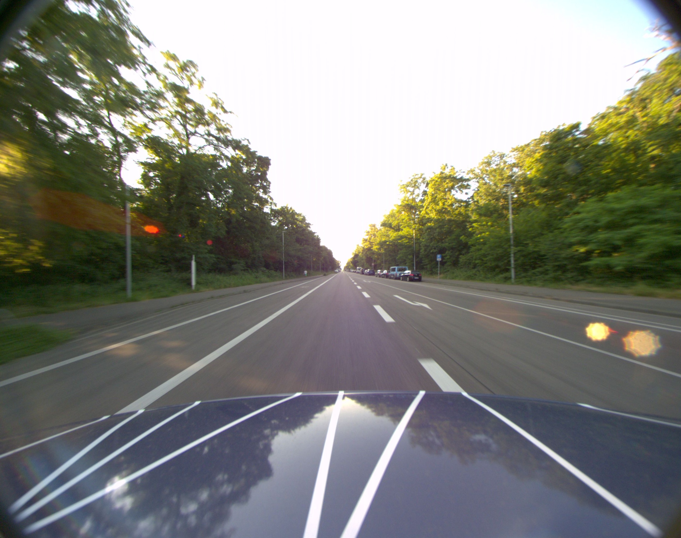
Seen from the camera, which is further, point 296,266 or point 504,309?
point 296,266

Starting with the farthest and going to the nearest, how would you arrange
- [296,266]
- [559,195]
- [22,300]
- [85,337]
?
[296,266] → [559,195] → [22,300] → [85,337]

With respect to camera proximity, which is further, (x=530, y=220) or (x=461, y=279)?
(x=461, y=279)

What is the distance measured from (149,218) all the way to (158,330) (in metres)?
19.8

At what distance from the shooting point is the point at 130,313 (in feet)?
34.3

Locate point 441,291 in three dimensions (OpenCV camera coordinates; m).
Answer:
(7.36, 1.45, 17.65)

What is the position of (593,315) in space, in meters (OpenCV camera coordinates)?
(9.06, 1.58, 8.61)

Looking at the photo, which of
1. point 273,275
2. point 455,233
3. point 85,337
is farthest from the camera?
point 273,275

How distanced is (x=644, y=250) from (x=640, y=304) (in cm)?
444

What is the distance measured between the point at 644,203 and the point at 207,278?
31808 millimetres

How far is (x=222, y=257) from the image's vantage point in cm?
3327

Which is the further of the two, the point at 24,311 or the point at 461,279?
the point at 461,279

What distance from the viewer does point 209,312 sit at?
1077 centimetres

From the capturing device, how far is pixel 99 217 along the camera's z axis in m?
8.82

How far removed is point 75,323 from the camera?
844 centimetres

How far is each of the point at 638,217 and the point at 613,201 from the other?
3.45 m

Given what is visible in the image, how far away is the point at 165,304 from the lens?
13188 mm

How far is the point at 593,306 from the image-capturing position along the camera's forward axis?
1050 centimetres

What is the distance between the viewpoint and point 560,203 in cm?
2284

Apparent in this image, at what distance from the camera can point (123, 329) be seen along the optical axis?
7.90 meters

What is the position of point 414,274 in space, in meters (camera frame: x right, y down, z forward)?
(9.20, 0.42, 30.42)

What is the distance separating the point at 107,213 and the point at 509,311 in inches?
694

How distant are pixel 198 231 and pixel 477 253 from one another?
120 feet
